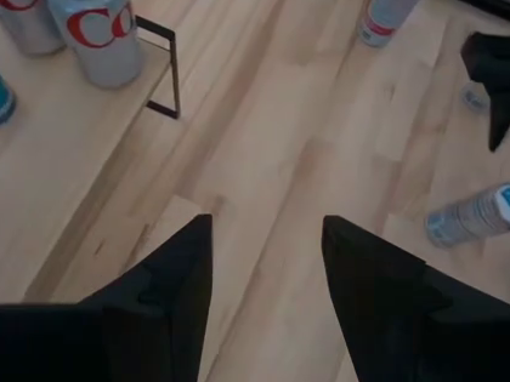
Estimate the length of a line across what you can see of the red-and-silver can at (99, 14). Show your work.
Physical span: about 5.9 cm
Edge pixels: (57, 23), (132, 8)
Span in pixels = sqrt((132 - 57)^2 + (23 - 8)^2) = 76 px
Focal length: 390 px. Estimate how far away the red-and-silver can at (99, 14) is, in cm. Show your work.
Distance = focal length * physical span / span in pixels = 390 * 5.9 / 76 = 30.3 cm
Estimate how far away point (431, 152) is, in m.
0.581
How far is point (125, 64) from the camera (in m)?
0.369
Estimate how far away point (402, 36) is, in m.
0.652
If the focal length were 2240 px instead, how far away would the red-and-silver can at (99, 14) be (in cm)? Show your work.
Distance = focal length * physical span / span in pixels = 2240 * 5.9 / 76 = 173.9 cm
